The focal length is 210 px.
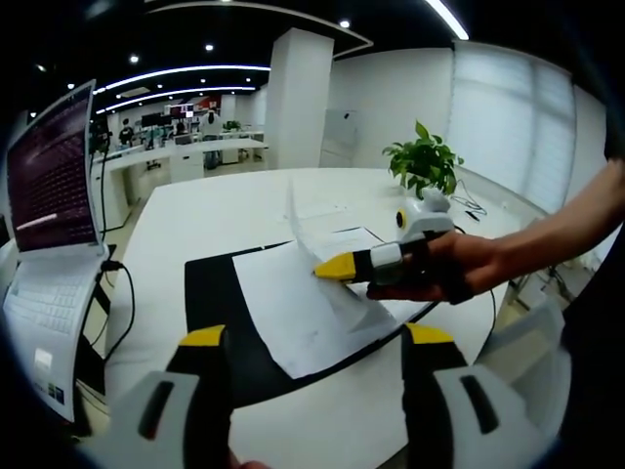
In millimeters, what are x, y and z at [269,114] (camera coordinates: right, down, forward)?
(-708, -1837, 2726)

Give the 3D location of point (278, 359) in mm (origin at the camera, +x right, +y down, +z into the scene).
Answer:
(-49, 169, 240)

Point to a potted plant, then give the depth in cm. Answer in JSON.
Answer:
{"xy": [425, 165], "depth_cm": 80.6}

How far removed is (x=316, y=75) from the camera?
2333mm

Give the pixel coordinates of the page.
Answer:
(294, 210)

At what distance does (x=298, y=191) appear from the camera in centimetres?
83.2

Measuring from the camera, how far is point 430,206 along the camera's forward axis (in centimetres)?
23.6

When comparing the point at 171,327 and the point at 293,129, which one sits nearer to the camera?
the point at 171,327

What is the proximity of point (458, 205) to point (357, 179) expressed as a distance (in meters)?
0.647

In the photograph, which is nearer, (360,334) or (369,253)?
(369,253)

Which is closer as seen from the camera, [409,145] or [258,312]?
[258,312]

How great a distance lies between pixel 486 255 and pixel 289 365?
0.921ft

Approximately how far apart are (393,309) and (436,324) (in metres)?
0.095

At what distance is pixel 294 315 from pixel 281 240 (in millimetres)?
228

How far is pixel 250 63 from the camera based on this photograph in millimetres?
3677

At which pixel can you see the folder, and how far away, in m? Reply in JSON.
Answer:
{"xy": [210, 294], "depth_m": 0.325}

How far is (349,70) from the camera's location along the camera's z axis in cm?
285.9

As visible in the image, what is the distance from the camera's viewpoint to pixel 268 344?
25.9 centimetres

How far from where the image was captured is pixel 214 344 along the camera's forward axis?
79mm

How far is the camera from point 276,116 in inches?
100.53
